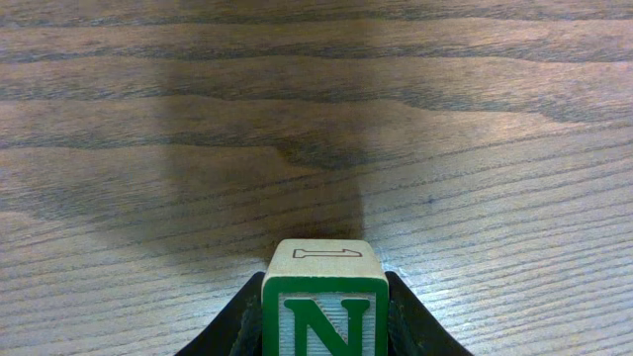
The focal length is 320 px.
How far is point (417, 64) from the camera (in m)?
0.10
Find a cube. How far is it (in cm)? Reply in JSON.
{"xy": [323, 287], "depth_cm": 7.5}
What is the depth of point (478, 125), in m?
0.11
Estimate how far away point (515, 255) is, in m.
0.12
